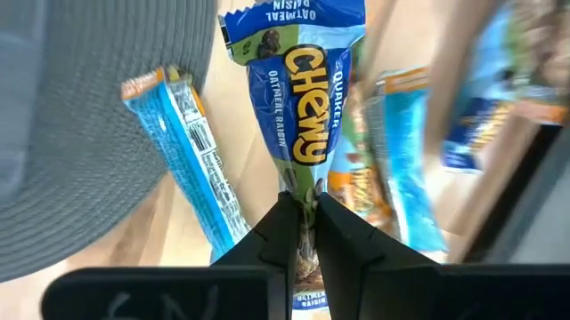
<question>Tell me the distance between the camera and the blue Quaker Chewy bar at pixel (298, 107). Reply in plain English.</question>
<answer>The blue Quaker Chewy bar at pixel (298, 107) has a depth from the camera of 0.083 meters.</answer>
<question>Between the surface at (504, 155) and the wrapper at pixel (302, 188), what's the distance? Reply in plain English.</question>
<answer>The real-world distance between the surface at (504, 155) and the wrapper at pixel (302, 188) is approximately 0.188 meters.</answer>
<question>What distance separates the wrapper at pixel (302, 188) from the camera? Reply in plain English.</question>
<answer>Looking through the camera, the wrapper at pixel (302, 188) is about 0.091 meters away.</answer>
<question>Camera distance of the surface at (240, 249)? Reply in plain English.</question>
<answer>The estimated depth of the surface at (240, 249) from the camera is 0.065 meters.</answer>
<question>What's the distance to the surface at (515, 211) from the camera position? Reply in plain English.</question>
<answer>The camera sees the surface at (515, 211) at a depth of 0.206 meters.</answer>
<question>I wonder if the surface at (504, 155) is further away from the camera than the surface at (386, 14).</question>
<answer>Yes</answer>
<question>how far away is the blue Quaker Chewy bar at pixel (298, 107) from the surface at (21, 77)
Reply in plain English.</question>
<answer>The direct distance between the surface at (21, 77) and the blue Quaker Chewy bar at pixel (298, 107) works out to 0.165 meters.</answer>
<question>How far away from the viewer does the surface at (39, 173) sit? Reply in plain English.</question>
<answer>The distance between the lens and the surface at (39, 173) is 0.170 meters.</answer>
